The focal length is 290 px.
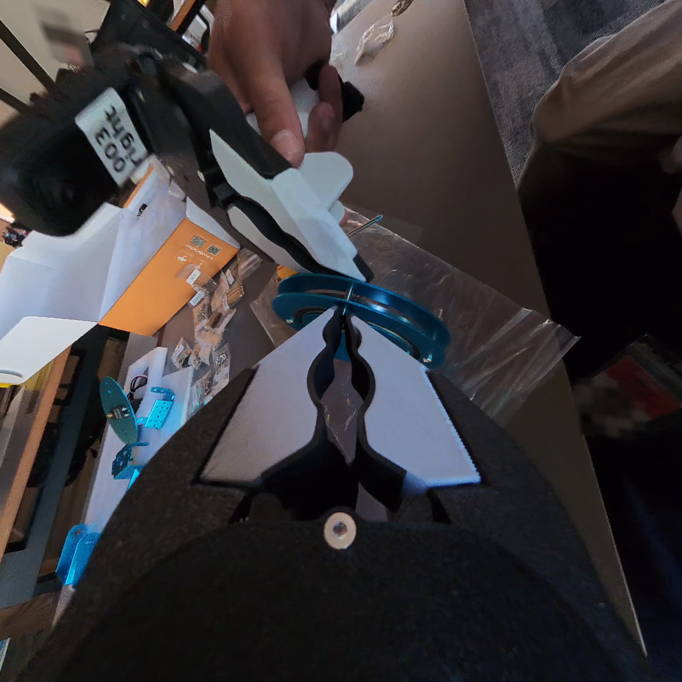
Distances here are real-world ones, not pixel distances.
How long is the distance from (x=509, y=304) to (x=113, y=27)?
7.819 ft

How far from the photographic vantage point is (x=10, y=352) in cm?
52.4

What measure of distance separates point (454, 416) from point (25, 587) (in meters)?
1.462

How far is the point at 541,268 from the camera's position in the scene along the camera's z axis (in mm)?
325

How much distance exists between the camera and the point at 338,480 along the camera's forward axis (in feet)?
0.802

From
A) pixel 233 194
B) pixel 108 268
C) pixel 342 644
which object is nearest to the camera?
pixel 342 644

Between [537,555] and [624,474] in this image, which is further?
[624,474]

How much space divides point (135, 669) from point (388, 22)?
1.952 ft

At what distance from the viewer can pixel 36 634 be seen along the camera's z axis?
5.289ft

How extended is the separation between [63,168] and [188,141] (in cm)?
6.0

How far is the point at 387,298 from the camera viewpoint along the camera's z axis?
0.485ft

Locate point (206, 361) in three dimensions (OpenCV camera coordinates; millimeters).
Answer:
(-188, 28, 415)

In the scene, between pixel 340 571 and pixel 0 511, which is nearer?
pixel 340 571

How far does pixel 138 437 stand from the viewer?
465 millimetres

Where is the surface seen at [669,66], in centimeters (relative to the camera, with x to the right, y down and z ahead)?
(29.1, -24.3, 25.5)

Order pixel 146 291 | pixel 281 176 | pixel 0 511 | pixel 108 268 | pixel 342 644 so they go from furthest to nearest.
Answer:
pixel 0 511 > pixel 108 268 > pixel 146 291 > pixel 281 176 > pixel 342 644

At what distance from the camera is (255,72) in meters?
0.157

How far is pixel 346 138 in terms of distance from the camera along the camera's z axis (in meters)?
0.378

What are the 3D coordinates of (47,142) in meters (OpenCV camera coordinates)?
(-0.132, -0.090, 0.135)

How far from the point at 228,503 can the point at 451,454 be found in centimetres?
5.0

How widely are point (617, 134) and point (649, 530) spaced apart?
0.366 meters

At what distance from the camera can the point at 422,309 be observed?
0.499 feet
